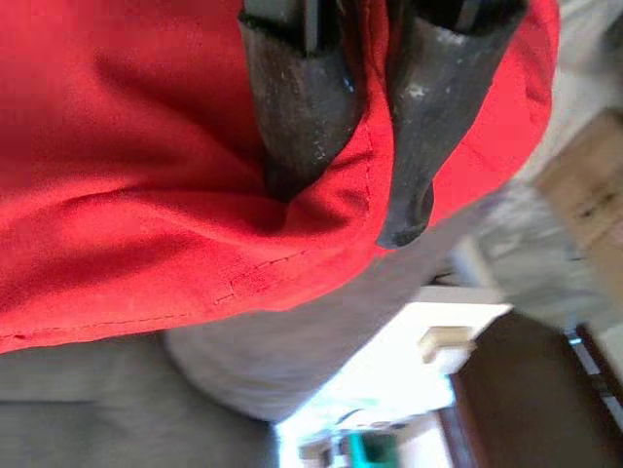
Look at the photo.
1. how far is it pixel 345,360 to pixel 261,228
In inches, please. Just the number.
19.5
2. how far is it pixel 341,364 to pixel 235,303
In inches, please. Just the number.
19.4
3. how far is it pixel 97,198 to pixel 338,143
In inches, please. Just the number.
2.0
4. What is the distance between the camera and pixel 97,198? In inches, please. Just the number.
3.0
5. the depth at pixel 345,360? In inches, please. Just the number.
20.9
